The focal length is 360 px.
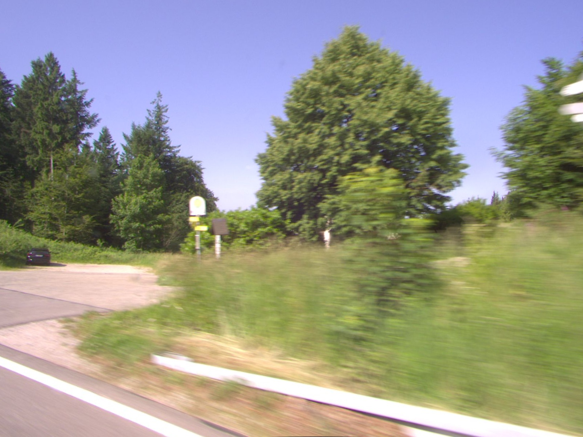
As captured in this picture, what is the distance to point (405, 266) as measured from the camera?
4972 mm

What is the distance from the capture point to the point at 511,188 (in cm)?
1423

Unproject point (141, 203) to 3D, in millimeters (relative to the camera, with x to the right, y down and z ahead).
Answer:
(-18956, -1896, 46882)

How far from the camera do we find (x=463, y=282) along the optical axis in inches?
183

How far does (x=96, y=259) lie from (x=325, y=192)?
36.6 meters

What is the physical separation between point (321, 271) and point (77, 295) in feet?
22.8

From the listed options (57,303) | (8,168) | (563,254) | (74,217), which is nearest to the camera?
(563,254)

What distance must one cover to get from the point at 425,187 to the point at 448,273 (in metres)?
13.1

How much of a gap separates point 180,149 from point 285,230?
198ft

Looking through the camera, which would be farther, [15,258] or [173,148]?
[173,148]

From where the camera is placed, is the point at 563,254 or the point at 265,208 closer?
the point at 563,254

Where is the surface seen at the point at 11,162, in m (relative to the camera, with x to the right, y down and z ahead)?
(-49.06, -9.40, 66.52)

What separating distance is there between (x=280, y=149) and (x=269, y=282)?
13785 millimetres

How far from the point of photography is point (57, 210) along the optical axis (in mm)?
44862

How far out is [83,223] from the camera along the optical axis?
47.7m

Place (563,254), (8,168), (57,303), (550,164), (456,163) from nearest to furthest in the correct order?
(563,254)
(57,303)
(550,164)
(456,163)
(8,168)

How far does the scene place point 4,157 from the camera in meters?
65.7

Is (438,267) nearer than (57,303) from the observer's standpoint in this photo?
Yes

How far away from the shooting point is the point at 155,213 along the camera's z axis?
5126 centimetres

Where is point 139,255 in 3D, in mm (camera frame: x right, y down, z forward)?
(-19076, 4547, 46224)

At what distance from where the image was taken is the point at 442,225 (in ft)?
69.4

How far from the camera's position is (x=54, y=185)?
154 ft

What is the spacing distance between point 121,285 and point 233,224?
20.8ft
